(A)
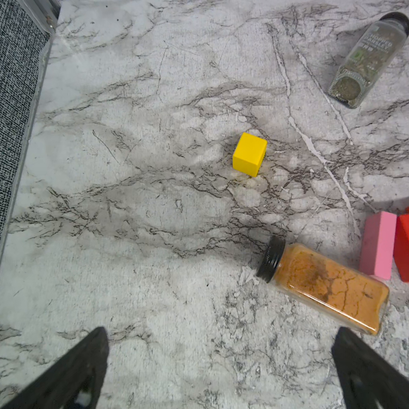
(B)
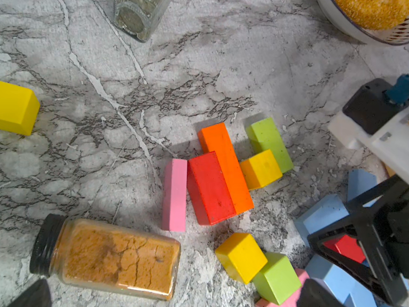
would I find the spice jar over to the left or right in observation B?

Left.

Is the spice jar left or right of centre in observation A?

Right.

